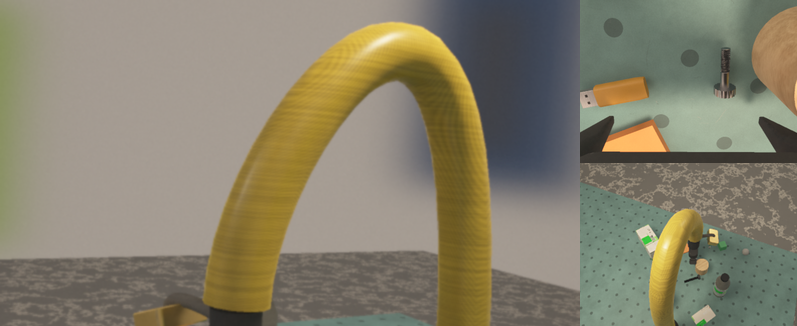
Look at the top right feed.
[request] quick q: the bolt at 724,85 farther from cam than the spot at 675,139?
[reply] no
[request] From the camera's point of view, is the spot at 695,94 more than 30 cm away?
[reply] no
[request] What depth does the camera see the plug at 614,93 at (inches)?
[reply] 5.3 in
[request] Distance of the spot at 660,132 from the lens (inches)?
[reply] 6.3 in
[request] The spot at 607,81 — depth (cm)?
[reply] 14.1 cm
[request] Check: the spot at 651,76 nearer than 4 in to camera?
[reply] no
